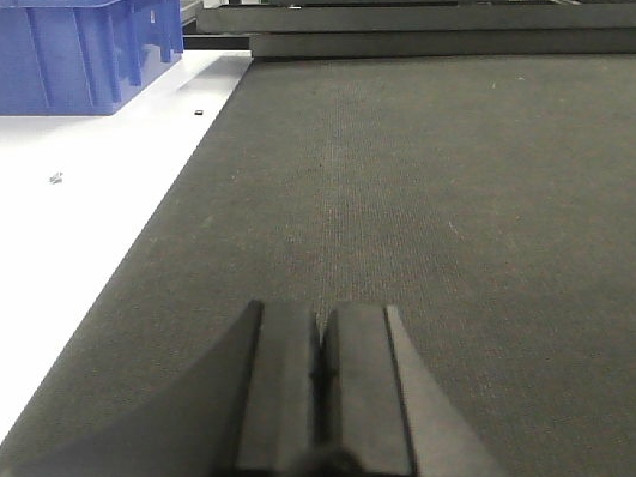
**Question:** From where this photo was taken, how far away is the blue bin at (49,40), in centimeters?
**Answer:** Approximately 78.5 cm

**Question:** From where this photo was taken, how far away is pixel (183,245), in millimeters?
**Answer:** Approximately 440 mm

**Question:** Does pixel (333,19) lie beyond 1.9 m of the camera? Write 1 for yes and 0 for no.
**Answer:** 0

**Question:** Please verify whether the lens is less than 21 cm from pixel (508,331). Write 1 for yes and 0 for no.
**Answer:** 0

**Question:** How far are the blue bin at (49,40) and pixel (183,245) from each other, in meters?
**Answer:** Approximately 0.510 m

